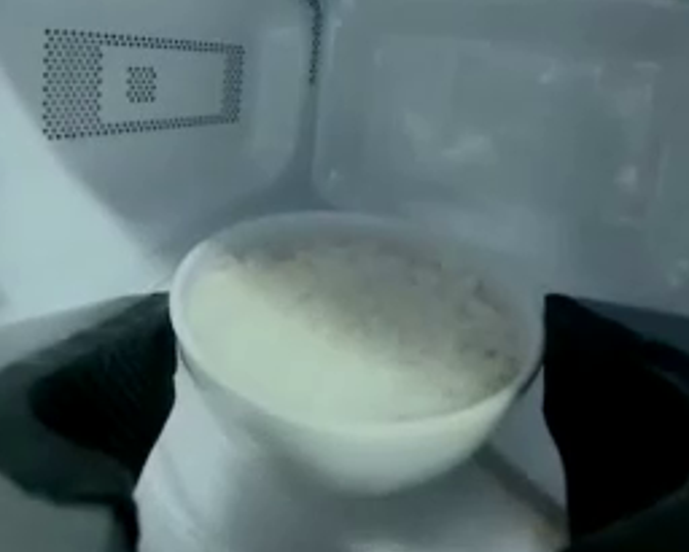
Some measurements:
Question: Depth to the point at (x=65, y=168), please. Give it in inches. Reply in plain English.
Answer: The range from the camera to the point at (x=65, y=168) is 7.0 in.

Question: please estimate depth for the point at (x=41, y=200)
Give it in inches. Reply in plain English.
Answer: In this image, the depth of the point at (x=41, y=200) is roughly 6.8 in.

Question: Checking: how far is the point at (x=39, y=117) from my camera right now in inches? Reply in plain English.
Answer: In camera coordinates, the point at (x=39, y=117) has a depth of 6.1 in.

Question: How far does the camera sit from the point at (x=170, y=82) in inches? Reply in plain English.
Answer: The photo places the point at (x=170, y=82) at a depth of 8.0 in.

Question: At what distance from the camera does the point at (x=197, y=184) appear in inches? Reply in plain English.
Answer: The scene depth at the point at (x=197, y=184) is 9.8 in.

